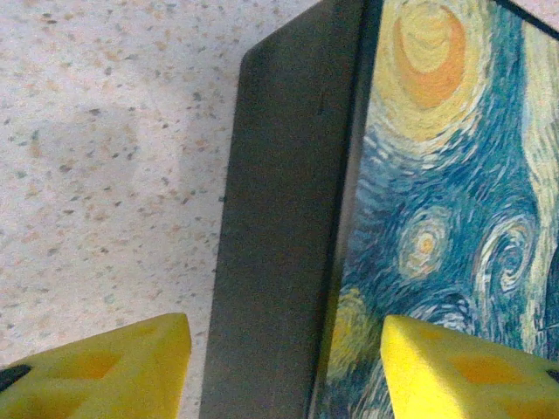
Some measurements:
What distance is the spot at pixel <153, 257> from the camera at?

It's roughly 14.3 cm from the lens.

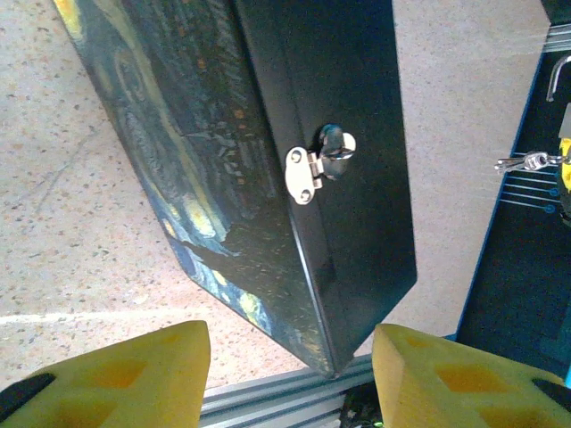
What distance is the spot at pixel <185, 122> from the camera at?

It's roughly 15.7 cm from the lens.

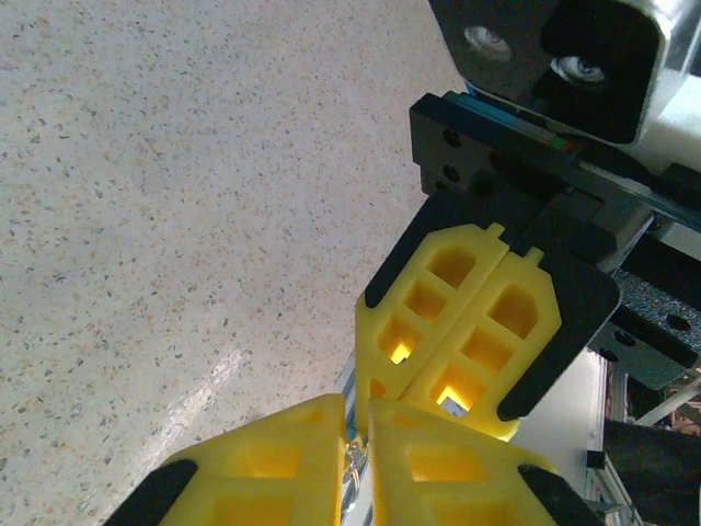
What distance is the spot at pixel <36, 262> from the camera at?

It's roughly 18.9 cm from the lens.

